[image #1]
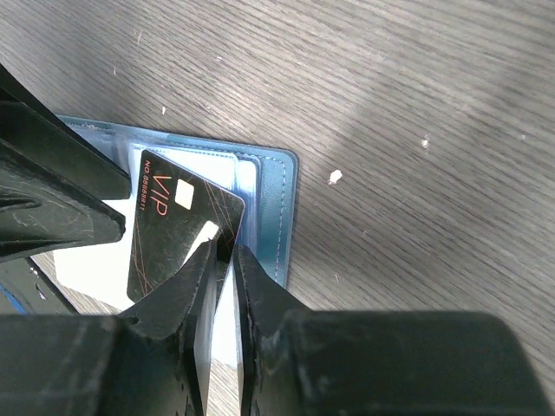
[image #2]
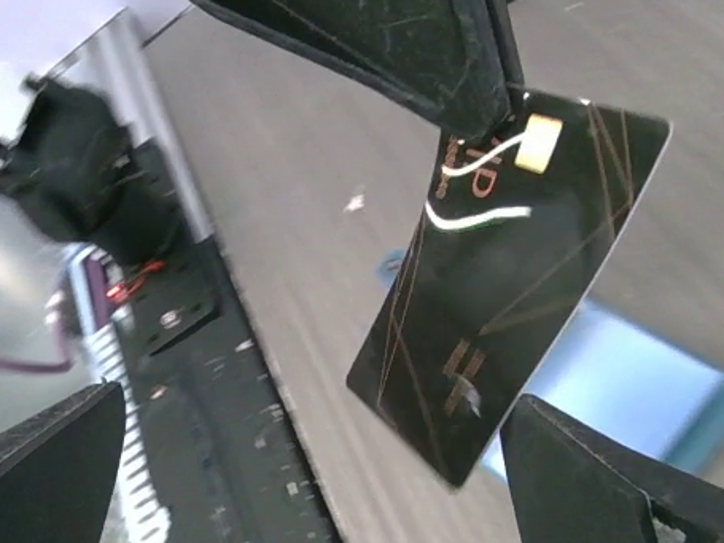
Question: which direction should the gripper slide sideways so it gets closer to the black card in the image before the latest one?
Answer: left

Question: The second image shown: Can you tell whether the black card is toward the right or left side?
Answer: right

